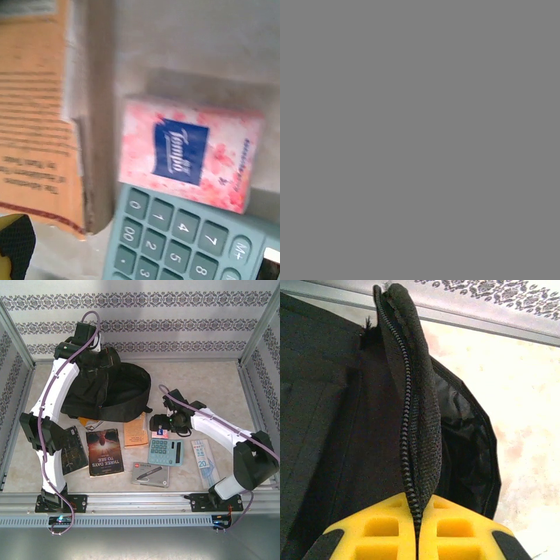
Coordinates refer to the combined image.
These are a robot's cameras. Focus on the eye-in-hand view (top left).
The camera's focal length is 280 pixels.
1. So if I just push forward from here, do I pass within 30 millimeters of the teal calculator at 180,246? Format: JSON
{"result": false}
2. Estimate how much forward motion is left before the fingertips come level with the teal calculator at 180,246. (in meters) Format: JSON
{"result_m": 0.051}
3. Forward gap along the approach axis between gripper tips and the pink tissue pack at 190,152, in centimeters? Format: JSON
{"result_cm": 5.6}
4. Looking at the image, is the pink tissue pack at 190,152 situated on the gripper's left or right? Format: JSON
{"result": "right"}
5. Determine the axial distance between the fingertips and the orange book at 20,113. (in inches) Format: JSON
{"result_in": 3.8}
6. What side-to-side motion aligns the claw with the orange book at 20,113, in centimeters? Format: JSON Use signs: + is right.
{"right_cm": -9.7}
